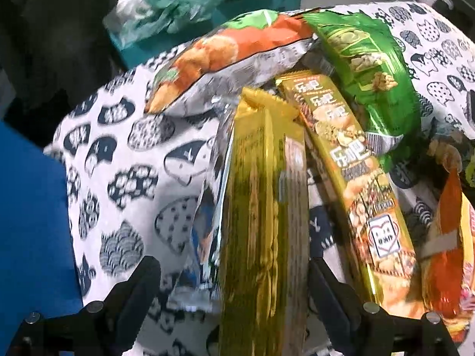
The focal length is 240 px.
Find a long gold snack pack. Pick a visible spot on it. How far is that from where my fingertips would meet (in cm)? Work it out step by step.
Where the fingertips would meet: at (230, 257), depth ≈ 13.1 cm
Long gold snack pack: at (266, 245), depth ≈ 10.2 cm
Forward = object depth − fingertip depth = 10.2 − 13.1 = -2.9 cm
Right of the fingertips ≈ 1.6 cm
Down from the fingertips ≈ -1.3 cm
Total distance = √(forward² + right² + down²) = √((-2.9)² + 1.6² + (-1.3)²) = 3.6 cm
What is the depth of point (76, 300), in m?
0.146
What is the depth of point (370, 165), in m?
0.131
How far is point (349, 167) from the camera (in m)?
0.132
